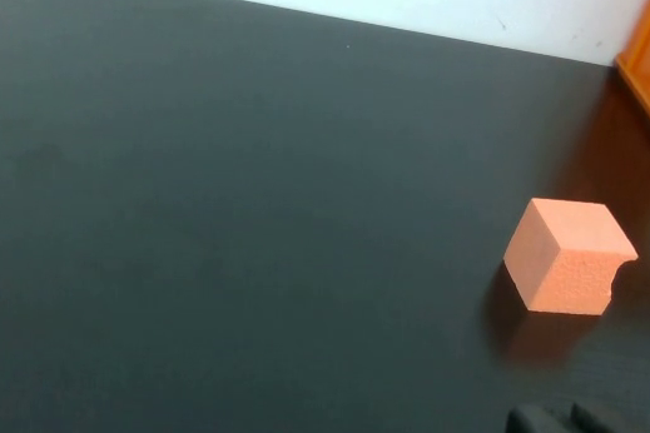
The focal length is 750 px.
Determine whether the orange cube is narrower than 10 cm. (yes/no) yes
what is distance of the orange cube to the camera 32.2 cm
